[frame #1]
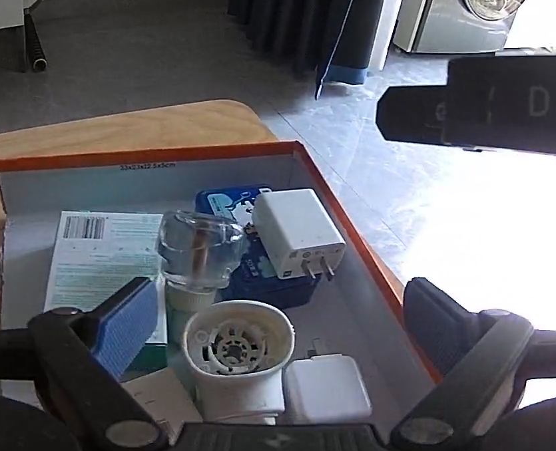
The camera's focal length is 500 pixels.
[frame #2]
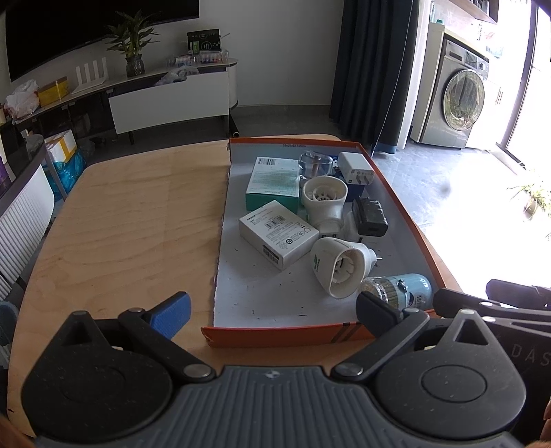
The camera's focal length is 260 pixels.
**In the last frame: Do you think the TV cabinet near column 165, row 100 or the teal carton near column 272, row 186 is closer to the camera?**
Looks like the teal carton.

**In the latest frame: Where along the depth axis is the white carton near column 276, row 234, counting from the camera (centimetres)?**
Approximately 27.6 cm.

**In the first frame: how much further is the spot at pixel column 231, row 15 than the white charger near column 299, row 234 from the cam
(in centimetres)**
128.1 cm more distance.

